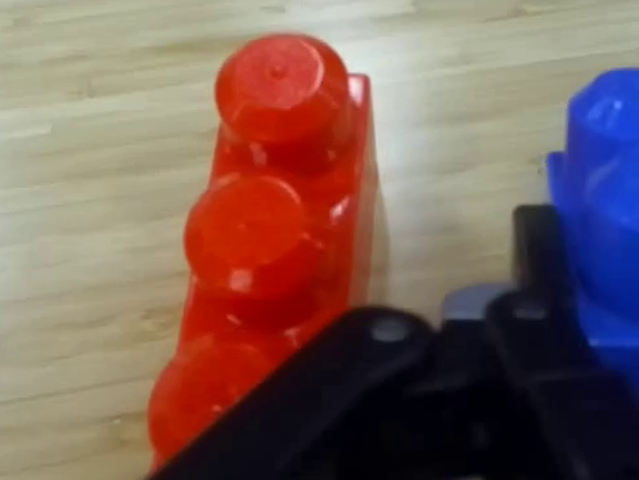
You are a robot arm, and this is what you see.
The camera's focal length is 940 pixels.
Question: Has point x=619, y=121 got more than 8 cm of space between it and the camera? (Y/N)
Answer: Y.

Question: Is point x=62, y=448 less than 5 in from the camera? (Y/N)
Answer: N.

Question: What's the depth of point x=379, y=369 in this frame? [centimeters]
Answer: Approximately 11.3 cm.

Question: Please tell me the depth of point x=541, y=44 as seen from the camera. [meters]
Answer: Approximately 0.244 m.

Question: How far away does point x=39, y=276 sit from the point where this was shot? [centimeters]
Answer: Approximately 22.9 cm.

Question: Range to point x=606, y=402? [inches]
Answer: Approximately 3.8 in.

